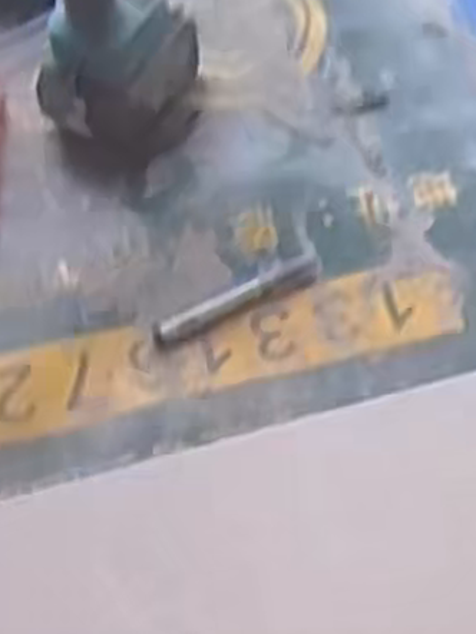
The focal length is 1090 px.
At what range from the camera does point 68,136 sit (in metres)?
0.857

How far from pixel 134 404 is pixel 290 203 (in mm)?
193

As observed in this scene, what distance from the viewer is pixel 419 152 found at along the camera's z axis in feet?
2.780

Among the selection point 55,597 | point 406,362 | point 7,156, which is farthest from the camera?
point 7,156

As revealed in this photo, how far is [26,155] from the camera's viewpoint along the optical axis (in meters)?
0.864

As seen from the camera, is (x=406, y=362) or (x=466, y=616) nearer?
(x=466, y=616)

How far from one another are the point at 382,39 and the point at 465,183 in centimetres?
16.1

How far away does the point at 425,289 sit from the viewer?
0.789 meters

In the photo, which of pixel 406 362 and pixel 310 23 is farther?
pixel 310 23

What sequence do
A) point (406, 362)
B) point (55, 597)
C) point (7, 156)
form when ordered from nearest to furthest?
point (55, 597)
point (406, 362)
point (7, 156)

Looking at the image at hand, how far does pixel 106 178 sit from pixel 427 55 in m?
0.281

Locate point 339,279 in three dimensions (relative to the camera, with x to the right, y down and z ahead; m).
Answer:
(0.074, -0.027, 0.800)

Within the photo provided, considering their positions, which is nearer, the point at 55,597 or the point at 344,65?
the point at 55,597

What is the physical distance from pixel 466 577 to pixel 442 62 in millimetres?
546

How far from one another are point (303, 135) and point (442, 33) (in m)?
0.158

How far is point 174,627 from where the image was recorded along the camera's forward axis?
1.349ft

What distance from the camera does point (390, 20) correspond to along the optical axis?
91.6 centimetres

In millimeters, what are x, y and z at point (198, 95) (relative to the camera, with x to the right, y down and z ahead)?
(-30, -176, 880)

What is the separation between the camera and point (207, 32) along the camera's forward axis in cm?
91.7

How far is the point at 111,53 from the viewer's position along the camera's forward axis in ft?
2.648

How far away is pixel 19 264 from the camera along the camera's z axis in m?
0.823

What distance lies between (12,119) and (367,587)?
0.569 m

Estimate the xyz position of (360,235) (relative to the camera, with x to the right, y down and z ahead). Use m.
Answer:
(0.092, -0.061, 0.815)
